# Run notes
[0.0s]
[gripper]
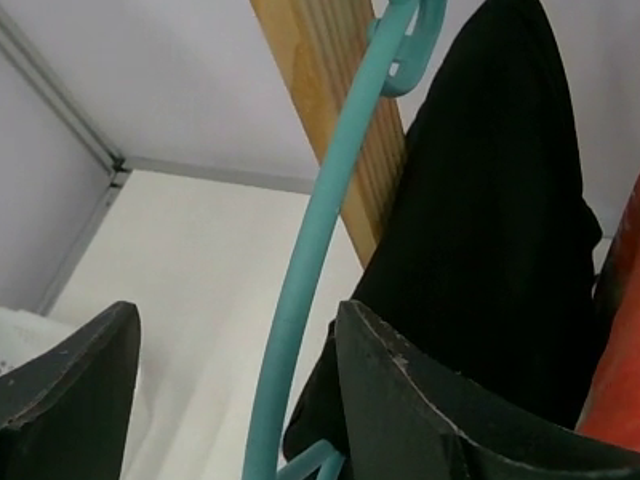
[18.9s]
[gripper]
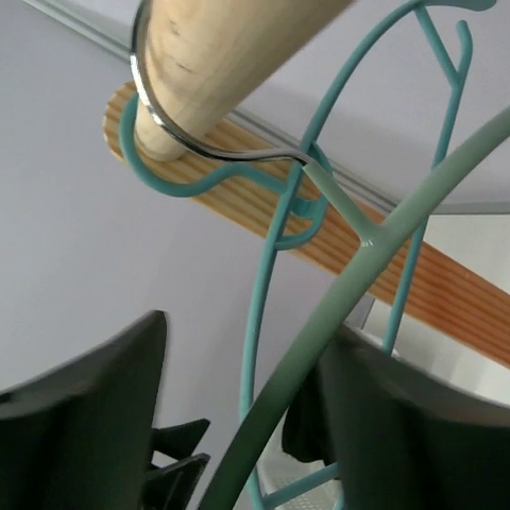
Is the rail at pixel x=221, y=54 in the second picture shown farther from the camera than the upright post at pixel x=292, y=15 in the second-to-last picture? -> no
